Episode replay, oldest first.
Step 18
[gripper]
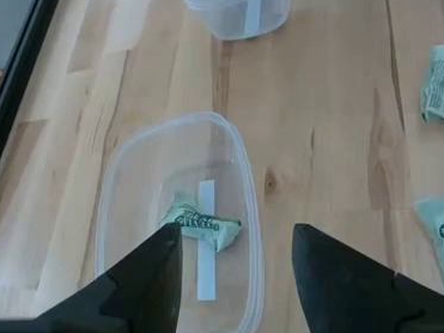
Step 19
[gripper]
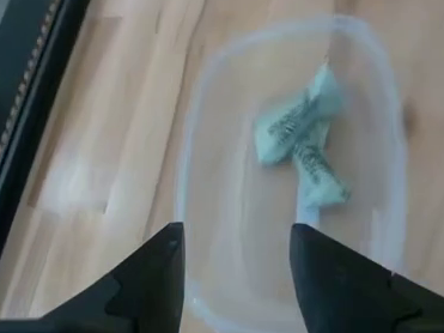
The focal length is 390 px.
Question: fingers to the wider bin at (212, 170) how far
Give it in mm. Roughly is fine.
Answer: About 130 mm.

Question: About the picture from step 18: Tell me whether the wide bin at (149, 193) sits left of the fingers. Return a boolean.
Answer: True

